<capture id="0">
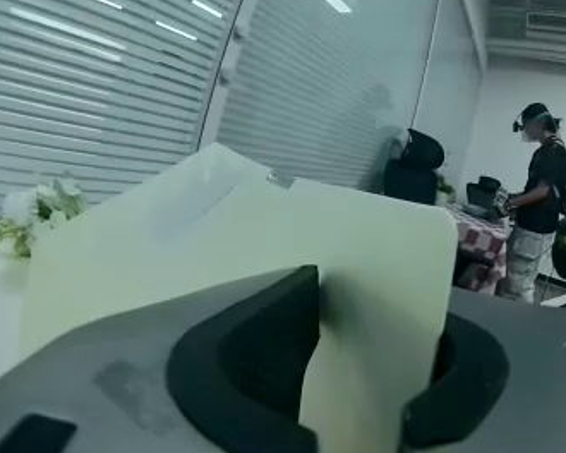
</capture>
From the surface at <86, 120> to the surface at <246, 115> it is 32.2 centimeters.
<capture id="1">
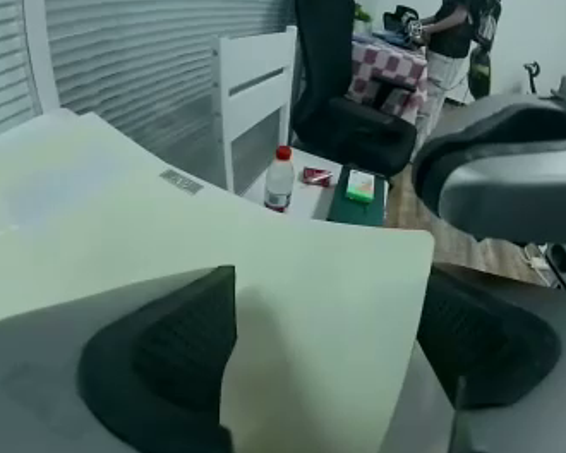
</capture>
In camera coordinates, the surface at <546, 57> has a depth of 170.2 centimeters.
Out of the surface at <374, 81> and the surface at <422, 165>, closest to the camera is the surface at <422, 165>.
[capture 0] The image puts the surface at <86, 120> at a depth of 36.7 centimeters.
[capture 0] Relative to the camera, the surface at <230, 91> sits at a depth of 49.9 centimeters.
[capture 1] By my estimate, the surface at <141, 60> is 43.0 centimeters from the camera.
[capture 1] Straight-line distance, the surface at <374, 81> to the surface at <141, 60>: 120.4 centimeters.
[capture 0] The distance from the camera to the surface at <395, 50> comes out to 82.0 centimeters.
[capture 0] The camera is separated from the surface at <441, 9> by 96.5 centimeters.
